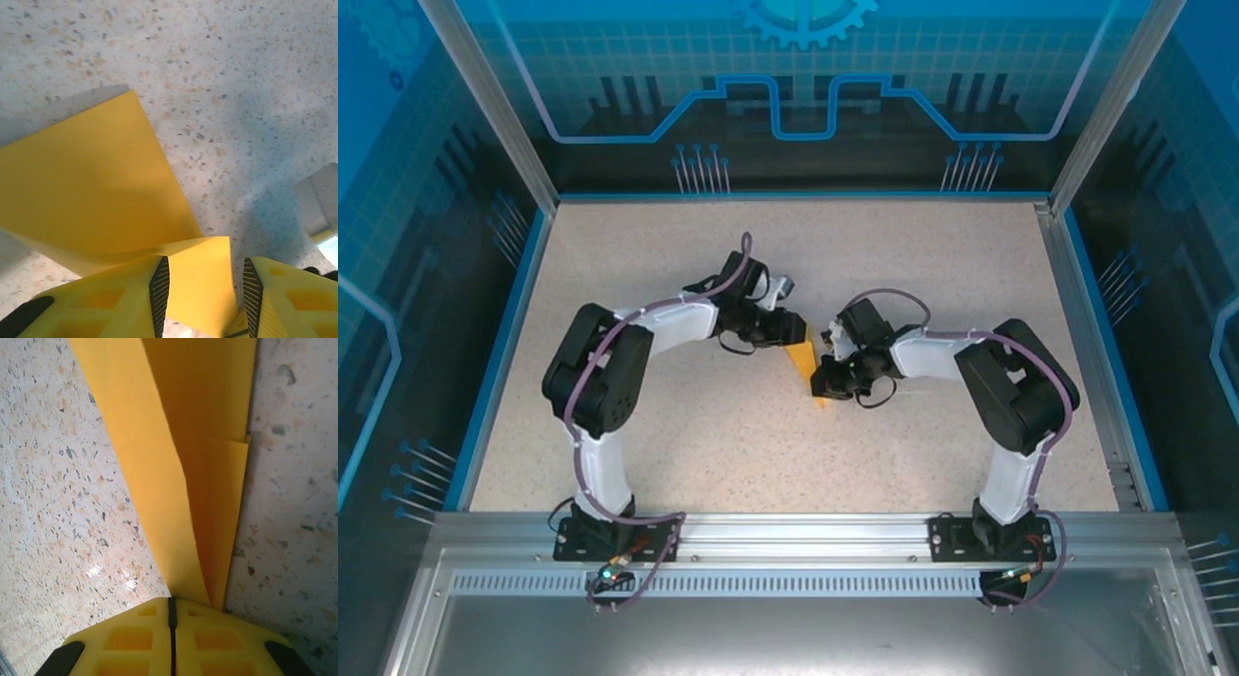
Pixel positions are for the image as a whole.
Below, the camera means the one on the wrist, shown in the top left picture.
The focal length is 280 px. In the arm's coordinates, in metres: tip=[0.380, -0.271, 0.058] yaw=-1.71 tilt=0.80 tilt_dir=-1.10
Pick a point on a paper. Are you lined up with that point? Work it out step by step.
Paper: at (76, 190)
Spot straight below the gripper: (144, 237)
Error right in the image ≈ -0.030 m
Error up in the image ≈ 0.025 m
Image right, in the arm's axes = (cos(yaw), sin(yaw)) = (cos(-1.71), sin(-1.71)) = (-0.139, -0.990)
Image up, in the arm's axes = (-sin(yaw), cos(yaw)) = (0.990, -0.139)
Move = error right * image right + error up * image up = -0.030 * (-0.139, -0.990) + 0.025 * (0.990, -0.139) = (0.029, 0.026) m
Goal = tip + move = (0.380, -0.271) + (0.029, 0.026) = (0.409, -0.245) m
Distance to move = sqrt(0.029^2 + 0.026^2) = 0.039 m
Lined up (within 0.02 m)? 0.039 >= 0.02, so no
